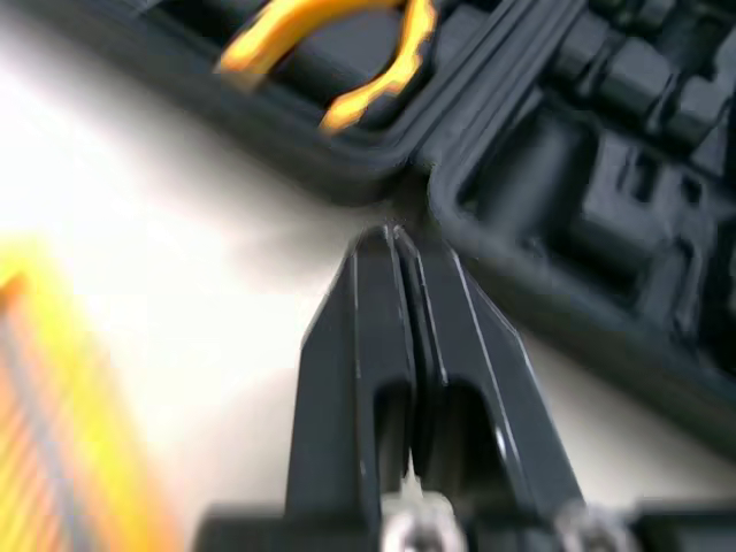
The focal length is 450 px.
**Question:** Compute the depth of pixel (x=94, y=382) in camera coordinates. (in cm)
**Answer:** 10.4 cm

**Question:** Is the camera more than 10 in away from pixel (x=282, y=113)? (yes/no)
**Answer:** no

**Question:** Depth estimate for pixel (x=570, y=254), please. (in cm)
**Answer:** 12.8 cm

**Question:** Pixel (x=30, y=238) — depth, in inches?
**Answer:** 4.8 in

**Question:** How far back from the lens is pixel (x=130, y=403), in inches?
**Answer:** 4.1 in

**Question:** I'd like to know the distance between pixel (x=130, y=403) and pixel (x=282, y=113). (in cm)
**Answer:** 8.4 cm

